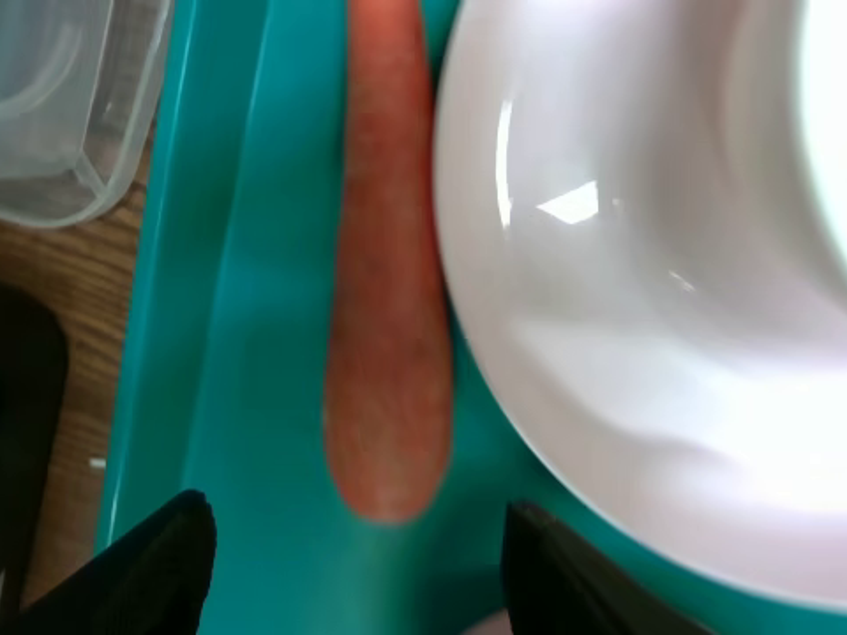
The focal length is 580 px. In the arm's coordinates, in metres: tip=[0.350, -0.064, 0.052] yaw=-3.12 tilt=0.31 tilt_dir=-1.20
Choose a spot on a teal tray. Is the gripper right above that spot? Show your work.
Teal tray: at (320, 574)
Going straight down, the gripper lands at: (369, 455)
Error right in the image: about -0.016 m
Error up in the image: about -0.048 m
Image right, in the arm's axes = (cos(yaw), sin(yaw)) = (cos(-3.12), sin(-3.12)) = (-1.000, -0.022)
Image up, in the arm's axes = (-sin(yaw), cos(yaw)) = (0.022, -1.000)
Move = error right * image right + error up * image up = -0.016 * (-1.000, -0.022) + (-0.048) * (0.022, -1.000) = (0.015, 0.048) m
Goal = tip + move = (0.350, -0.064) + (0.015, 0.048) = (0.365, -0.016) m
Distance to move = sqrt(0.015^2 + 0.048^2) = 0.050 m
Lined up (within 0.02 m)? 0.050 >= 0.02, so no
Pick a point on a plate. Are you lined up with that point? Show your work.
Plate: at (701, 381)
Going straight down, the gripper lands at: (369, 455)
Error right in the image: about 0.075 m
Error up in the image: about 0.014 m
Image right, in the arm's axes = (cos(yaw), sin(yaw)) = (cos(-3.12), sin(-3.12)) = (-1.000, -0.022)
Image up, in the arm's axes = (-sin(yaw), cos(yaw)) = (0.022, -1.000)
Move = error right * image right + error up * image up = 0.075 * (-1.000, -0.022) + 0.014 * (0.022, -1.000) = (-0.075, -0.016) m
Goal = tip + move = (0.350, -0.064) + (-0.075, -0.016) = (0.275, -0.080) m
Distance to move = sqrt((-0.075)^2 + (-0.016)^2) = 0.077 m
Lined up (within 0.02 m)? 0.077 >= 0.02, so no
